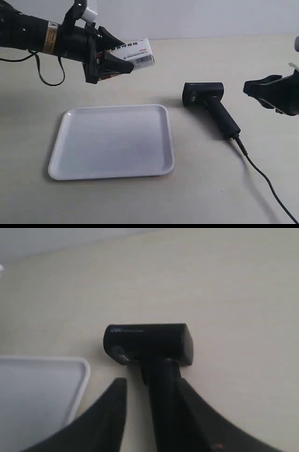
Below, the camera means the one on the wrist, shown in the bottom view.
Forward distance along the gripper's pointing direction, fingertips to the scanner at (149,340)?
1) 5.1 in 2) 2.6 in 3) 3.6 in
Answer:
1) 5.1 in
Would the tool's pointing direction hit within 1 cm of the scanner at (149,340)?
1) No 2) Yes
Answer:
1) No
